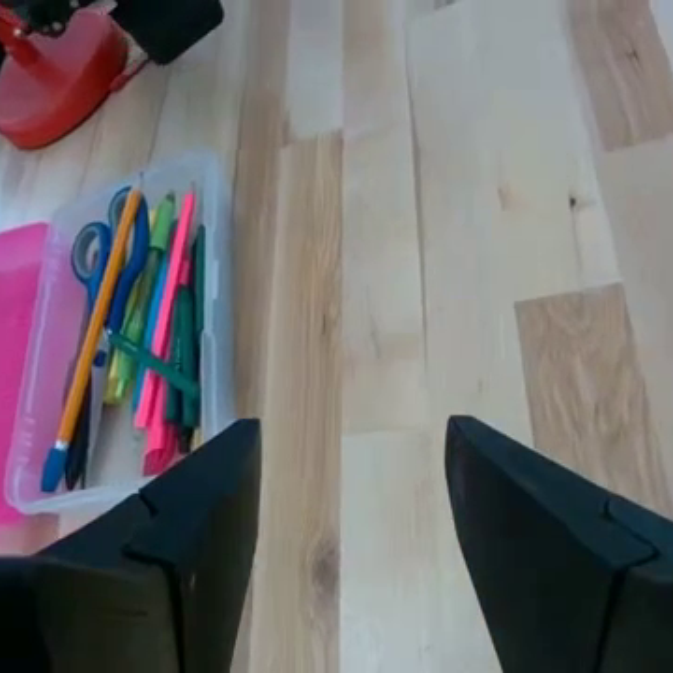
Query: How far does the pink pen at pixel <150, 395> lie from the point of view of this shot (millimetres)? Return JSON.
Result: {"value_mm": 334}
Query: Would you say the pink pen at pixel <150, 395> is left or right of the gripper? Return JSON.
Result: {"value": "left"}
